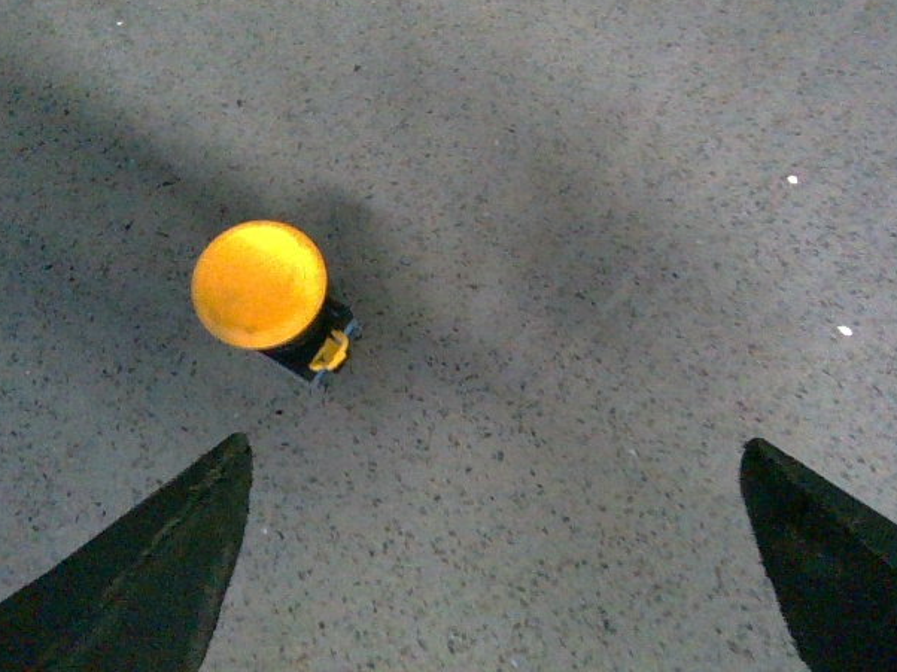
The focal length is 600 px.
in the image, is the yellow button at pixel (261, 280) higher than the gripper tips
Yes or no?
Yes.
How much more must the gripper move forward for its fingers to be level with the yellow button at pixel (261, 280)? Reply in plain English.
Only counting the approach direction, the yellow button at pixel (261, 280) is forward of the fingertip plane by 7.6 cm.
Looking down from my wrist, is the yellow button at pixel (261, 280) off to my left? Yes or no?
Yes.
